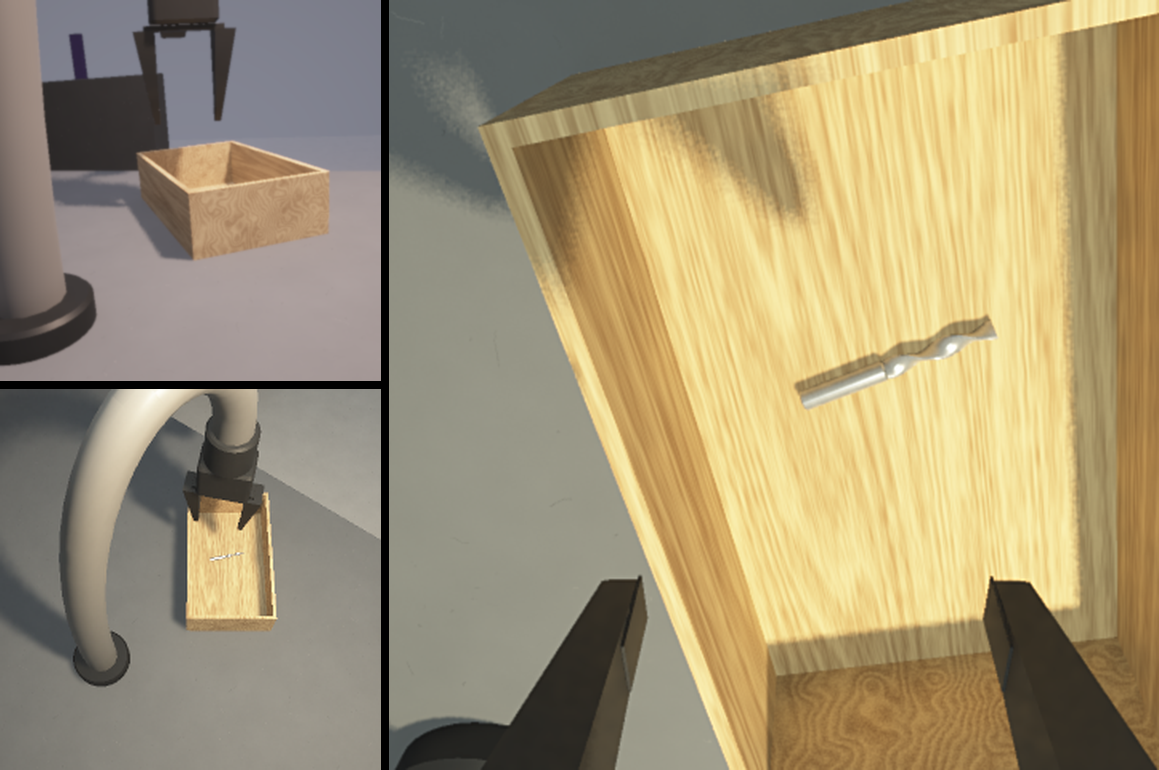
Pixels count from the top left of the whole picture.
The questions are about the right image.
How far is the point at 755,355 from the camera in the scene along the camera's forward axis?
23.9cm

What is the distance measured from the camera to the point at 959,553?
274 mm

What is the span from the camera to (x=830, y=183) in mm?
212

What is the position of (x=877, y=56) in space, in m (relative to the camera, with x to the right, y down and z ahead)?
(0.019, -0.059, 0.139)

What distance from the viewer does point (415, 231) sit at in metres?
0.229

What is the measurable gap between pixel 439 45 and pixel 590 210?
6.4 centimetres

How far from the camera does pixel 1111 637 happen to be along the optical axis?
29.1 centimetres

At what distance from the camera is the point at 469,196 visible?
0.223 meters

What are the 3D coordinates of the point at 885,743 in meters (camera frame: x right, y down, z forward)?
(0.040, 0.126, 0.275)

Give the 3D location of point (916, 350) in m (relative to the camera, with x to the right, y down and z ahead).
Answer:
(0.043, -0.010, 0.235)

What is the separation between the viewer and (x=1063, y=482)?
0.841ft

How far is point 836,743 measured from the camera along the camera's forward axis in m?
0.279

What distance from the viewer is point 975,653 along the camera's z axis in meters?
0.298
